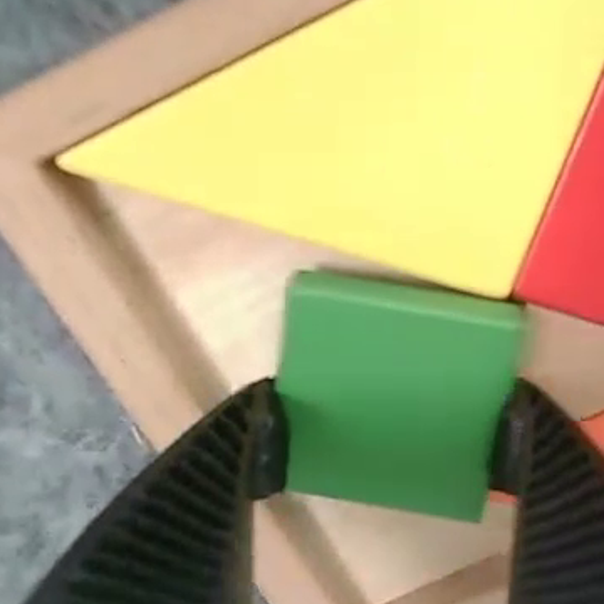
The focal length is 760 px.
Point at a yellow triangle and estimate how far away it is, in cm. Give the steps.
Pixel: (398, 135)
Endpoints: (356, 1), (507, 293)
Size in pixels = sqrt((507 - 356)^2 + (293 - 1)^2) = 329 px
Real size ≈ 4.9 cm
Depth = focal length * real size / size in pixels = 760 * 4.9 / 329 = 11.3 cm
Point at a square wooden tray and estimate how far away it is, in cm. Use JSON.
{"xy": [163, 287], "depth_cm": 12.3}
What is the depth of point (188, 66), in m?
0.105
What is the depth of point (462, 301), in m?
0.116
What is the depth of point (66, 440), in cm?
13.3
